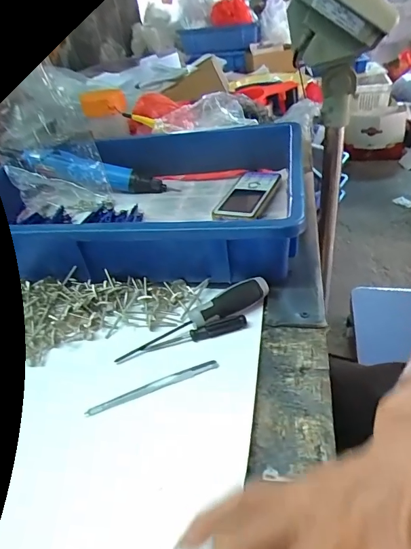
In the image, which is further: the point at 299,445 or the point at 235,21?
the point at 235,21

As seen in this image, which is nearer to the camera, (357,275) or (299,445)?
(299,445)

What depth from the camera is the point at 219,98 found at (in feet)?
2.260

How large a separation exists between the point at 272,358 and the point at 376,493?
0.170 m

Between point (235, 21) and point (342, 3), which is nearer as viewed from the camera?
point (342, 3)

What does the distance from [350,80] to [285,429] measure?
0.710 metres

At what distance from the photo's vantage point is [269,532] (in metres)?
0.151

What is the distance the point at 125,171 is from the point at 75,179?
0.249 ft

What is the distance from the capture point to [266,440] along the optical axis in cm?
26.5

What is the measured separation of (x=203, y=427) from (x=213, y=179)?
37.2 centimetres

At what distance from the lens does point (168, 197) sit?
59.1 cm

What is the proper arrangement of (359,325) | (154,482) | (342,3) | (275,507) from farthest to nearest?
(359,325) → (342,3) → (154,482) → (275,507)

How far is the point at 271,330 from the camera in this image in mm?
349

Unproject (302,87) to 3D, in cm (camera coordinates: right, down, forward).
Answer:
(23.8, -45.6, 97.8)

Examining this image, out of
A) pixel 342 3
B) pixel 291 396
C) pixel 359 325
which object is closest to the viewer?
pixel 291 396

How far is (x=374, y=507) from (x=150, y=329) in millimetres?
251

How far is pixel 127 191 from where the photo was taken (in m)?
0.611

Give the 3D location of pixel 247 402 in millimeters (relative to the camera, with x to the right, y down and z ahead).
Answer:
(41, 124, 388)

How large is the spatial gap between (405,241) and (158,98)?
1.370 meters

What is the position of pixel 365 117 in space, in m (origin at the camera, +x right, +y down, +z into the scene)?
(0.998, -0.981, 2.494)

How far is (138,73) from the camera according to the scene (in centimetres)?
92.9

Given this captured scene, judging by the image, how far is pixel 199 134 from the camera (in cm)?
60.0

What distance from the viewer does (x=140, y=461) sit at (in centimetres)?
38.9
